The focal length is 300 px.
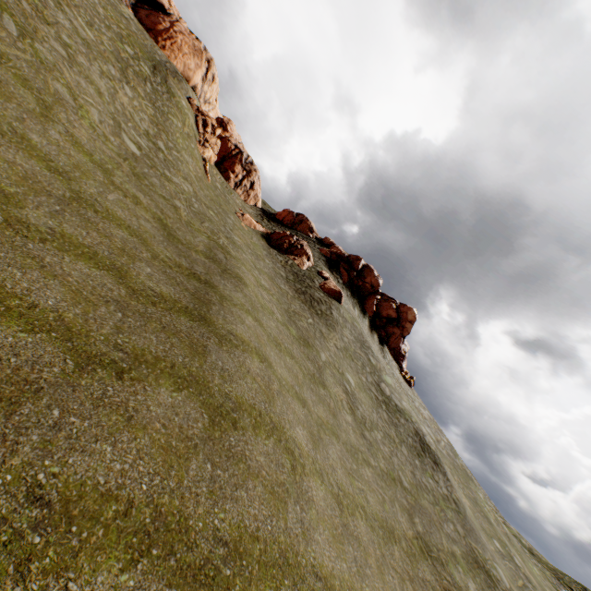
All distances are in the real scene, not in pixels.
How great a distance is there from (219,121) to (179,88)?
1047cm

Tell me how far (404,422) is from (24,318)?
81.4 ft

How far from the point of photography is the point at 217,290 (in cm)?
1305

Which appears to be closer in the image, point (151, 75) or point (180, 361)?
point (180, 361)

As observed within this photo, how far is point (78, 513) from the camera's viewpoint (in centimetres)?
410

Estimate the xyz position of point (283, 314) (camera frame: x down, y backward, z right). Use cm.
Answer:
(126, -1967, -83)

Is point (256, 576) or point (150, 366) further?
point (150, 366)

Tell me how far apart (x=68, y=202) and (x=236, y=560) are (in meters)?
10.7

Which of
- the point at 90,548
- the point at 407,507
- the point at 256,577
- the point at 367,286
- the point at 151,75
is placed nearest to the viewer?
the point at 90,548

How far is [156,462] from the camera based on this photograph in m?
5.41

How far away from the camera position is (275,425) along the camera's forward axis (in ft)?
29.7

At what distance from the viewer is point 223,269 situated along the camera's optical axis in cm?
1573

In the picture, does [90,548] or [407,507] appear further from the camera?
[407,507]

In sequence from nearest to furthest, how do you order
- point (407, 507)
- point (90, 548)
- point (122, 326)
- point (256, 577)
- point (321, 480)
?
point (90, 548) → point (256, 577) → point (122, 326) → point (321, 480) → point (407, 507)

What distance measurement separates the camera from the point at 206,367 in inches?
328

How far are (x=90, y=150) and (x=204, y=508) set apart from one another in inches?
574

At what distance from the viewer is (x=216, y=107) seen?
6494 centimetres

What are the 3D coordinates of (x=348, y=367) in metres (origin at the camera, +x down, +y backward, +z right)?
(5.64, -23.00, 4.13)

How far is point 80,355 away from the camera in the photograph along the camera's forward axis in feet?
19.4

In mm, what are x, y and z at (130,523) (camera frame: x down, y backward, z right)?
(3466, -4500, -2510)

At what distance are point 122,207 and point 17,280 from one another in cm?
685

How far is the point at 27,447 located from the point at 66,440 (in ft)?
1.59

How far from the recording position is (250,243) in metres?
27.0
